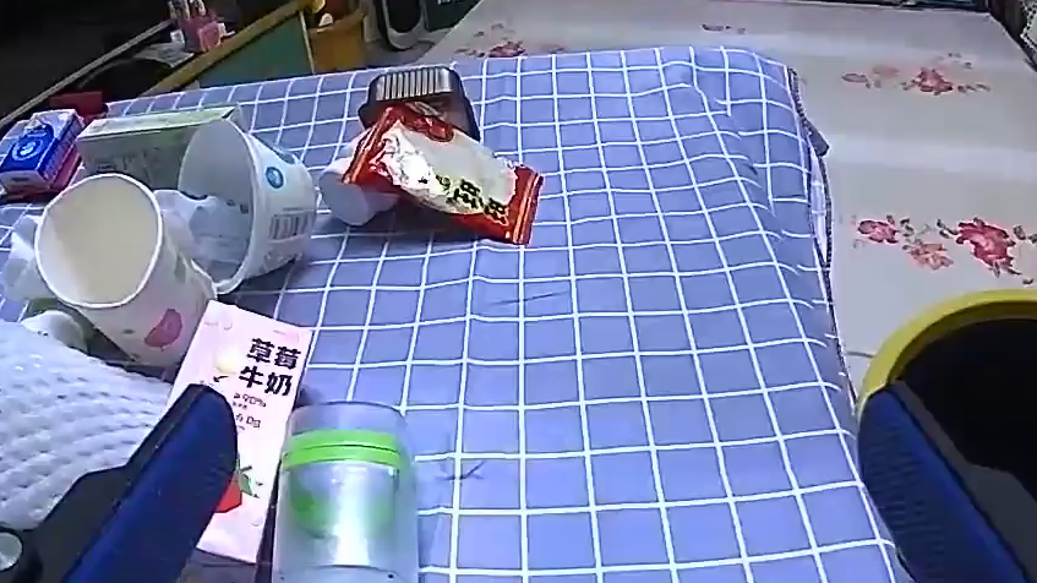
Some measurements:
How far back from the lens is the red snack bag near (413, 152)? Report lengths in mm.
Answer: 435 millimeters.
I'm curious how long the red snack bag near (413, 152) is. Report lengths in mm.
Answer: 110 millimeters.
